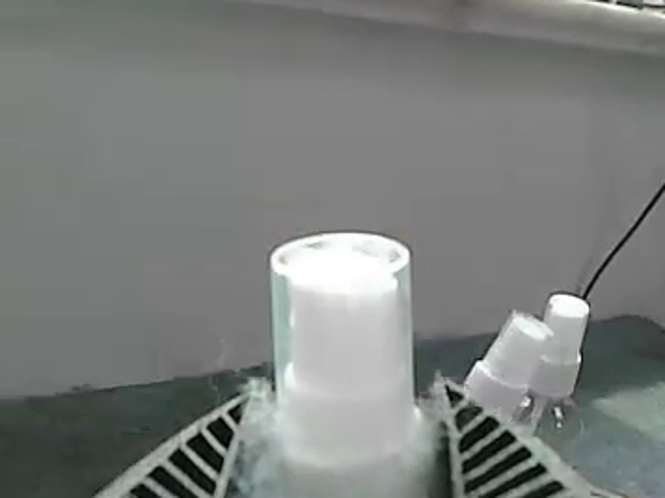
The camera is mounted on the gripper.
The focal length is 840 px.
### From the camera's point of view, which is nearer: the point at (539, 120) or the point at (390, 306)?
The point at (390, 306) is nearer.

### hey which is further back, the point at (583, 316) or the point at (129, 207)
The farther one is the point at (129, 207).

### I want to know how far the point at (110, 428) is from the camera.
Looks like 47.0 centimeters.

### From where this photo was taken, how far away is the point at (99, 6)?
Looks like 42.6 centimeters.

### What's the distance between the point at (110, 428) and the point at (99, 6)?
That's roughly 22.6 centimeters.

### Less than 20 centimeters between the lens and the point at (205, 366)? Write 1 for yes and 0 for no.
0

